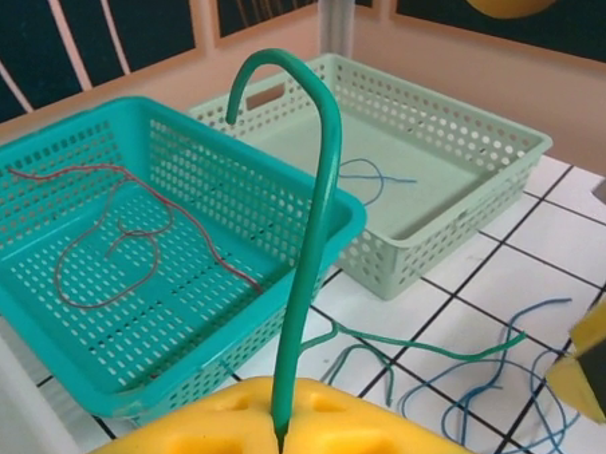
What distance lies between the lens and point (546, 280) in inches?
20.59

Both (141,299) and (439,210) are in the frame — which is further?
(439,210)

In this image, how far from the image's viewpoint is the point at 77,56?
576 millimetres

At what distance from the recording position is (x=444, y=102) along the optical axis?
64.2 cm

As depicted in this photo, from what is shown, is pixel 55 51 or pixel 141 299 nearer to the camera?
pixel 141 299

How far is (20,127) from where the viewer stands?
56.1 centimetres

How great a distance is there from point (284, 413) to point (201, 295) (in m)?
0.438

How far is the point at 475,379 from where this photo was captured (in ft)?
1.438

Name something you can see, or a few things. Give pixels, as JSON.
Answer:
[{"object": "red cable", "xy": [227, 267]}, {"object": "green cable", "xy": [313, 237]}]

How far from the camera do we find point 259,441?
7.0cm

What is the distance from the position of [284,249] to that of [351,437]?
44.3 centimetres

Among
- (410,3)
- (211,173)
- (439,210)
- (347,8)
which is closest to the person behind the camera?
(211,173)

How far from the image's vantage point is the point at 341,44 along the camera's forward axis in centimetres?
88.2

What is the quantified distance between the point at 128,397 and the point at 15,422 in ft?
0.263

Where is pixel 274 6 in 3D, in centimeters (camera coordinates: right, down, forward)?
(-4.3, -32.6, 77.0)

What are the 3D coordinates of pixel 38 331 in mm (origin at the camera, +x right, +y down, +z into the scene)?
(-175, 69, 341)

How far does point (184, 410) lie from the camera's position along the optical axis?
7.9 cm
